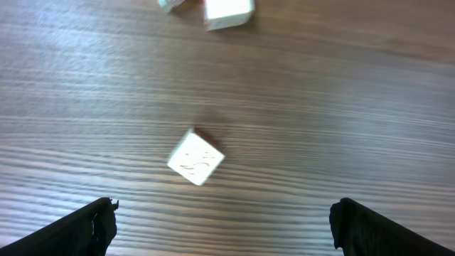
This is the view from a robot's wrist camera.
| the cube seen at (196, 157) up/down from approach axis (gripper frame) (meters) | down 0.021 |
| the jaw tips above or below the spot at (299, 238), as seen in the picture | above |
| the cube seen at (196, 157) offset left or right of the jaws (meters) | left 0.022 |
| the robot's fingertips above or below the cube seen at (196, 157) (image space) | below |
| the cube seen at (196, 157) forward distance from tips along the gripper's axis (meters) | 0.071 |
